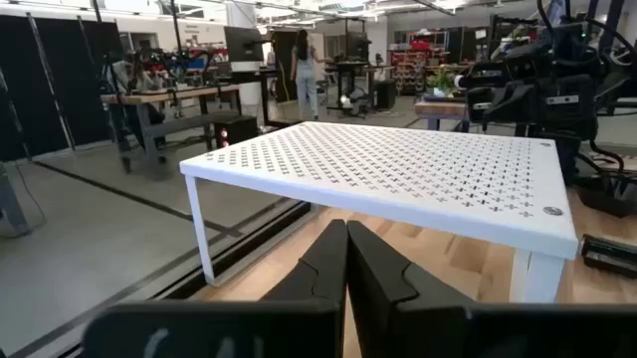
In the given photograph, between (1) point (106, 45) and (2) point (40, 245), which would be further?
(1) point (106, 45)

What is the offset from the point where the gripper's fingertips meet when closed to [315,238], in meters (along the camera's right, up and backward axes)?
(-0.019, -0.062, -0.357)

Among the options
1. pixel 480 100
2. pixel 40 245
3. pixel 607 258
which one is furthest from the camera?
pixel 40 245

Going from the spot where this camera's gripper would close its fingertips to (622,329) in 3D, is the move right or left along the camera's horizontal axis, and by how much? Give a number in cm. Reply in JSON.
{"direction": "right", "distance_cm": 2.4}

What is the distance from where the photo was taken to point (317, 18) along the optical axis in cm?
484.8

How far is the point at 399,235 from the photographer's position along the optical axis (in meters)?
0.466

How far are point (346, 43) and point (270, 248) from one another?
473.8cm

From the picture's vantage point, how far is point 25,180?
132.47 inches

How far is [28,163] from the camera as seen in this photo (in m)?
3.825

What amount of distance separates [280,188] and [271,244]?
0.715 feet

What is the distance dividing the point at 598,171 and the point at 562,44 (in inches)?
10.18

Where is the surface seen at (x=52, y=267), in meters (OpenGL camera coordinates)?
(-1.582, -0.501, -1.879)

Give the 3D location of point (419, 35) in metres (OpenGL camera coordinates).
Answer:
(1.457, 2.170, -4.738)

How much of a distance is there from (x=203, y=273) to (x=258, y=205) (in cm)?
217.3

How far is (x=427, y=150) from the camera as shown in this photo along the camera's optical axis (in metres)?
0.321

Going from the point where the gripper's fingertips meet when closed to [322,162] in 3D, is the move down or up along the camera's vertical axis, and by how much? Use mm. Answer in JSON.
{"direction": "up", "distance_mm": 37}

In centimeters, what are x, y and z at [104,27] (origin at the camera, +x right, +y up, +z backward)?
(-273.6, 195.4, -402.5)

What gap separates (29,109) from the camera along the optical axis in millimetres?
3673

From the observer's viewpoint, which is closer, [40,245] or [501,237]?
[501,237]

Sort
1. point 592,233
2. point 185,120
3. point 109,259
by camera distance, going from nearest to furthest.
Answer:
point 592,233 < point 109,259 < point 185,120

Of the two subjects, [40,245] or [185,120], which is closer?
[40,245]

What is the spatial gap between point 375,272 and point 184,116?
4.108 meters

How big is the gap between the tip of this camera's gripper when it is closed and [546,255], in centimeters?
12.5

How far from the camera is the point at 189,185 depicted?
1.066 feet

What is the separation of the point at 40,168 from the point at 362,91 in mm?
4248

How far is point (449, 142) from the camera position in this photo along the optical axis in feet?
1.138

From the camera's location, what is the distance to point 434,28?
4729mm
